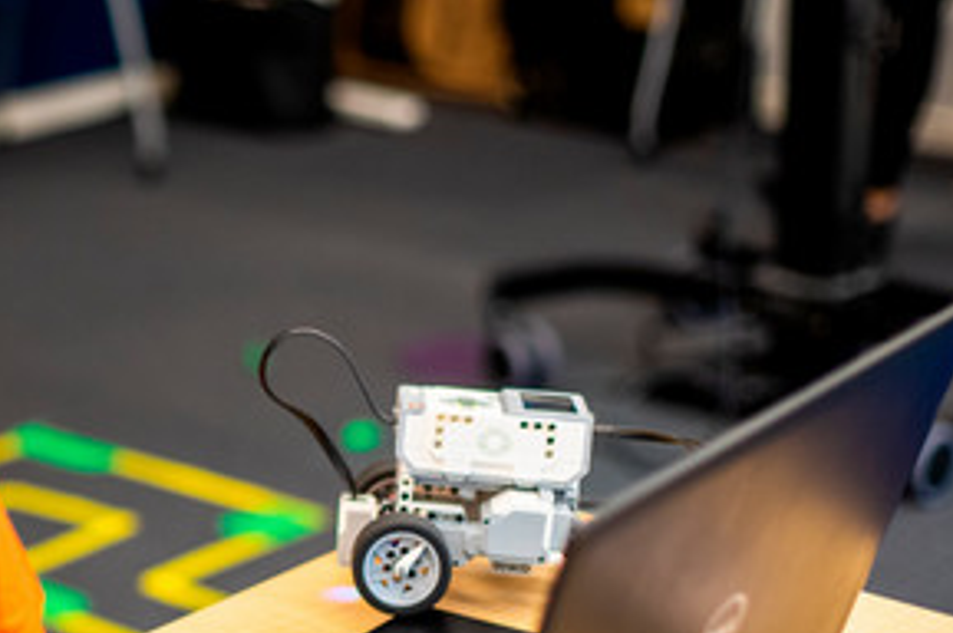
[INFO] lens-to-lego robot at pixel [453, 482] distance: 210 cm
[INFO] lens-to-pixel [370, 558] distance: 208 cm
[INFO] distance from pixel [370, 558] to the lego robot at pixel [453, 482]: 7 cm
